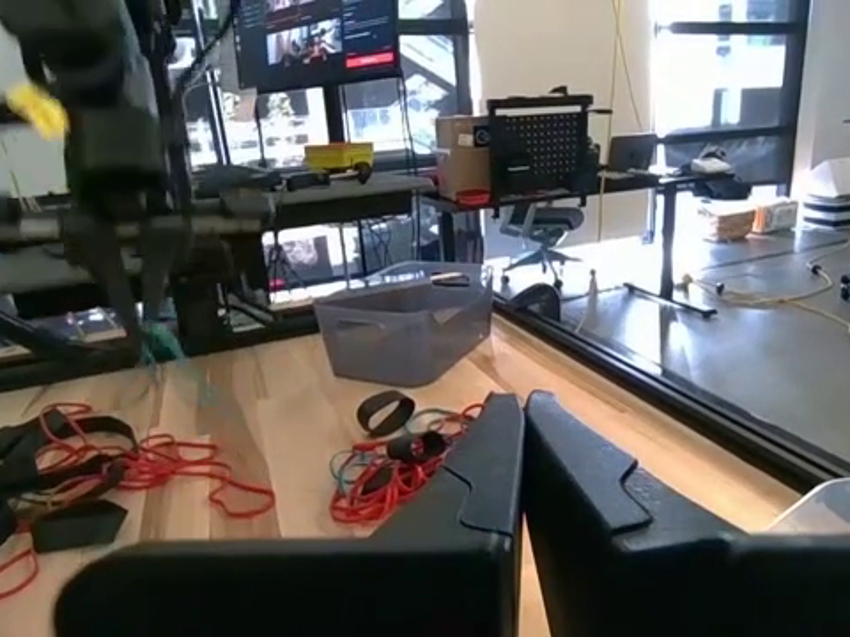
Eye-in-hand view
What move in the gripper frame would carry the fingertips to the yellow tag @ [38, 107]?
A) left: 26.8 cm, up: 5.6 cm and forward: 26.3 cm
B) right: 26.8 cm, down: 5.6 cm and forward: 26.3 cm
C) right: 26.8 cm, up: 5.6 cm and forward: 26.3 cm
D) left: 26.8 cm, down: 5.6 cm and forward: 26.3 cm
A
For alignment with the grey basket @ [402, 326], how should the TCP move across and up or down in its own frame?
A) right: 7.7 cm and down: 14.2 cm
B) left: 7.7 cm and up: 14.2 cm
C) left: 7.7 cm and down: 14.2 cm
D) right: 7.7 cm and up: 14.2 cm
C
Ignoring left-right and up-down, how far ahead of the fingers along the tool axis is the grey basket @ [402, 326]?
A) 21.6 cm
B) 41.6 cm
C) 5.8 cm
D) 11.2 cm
B
